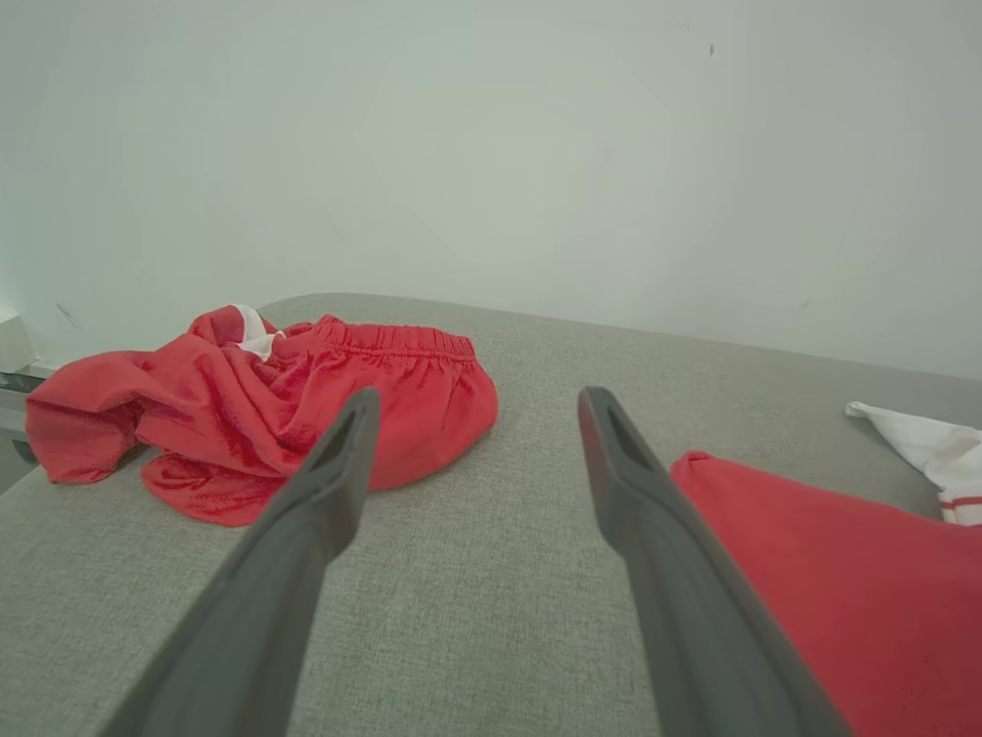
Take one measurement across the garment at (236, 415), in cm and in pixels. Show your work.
Physical size ≈ 24.8 cm
Edges: (41, 464), (473, 356)
Size in the image = √((473 - 41)² + (464 - 356)²) = 445 px
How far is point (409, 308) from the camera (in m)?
0.489
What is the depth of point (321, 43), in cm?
53.0
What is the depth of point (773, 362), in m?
0.412
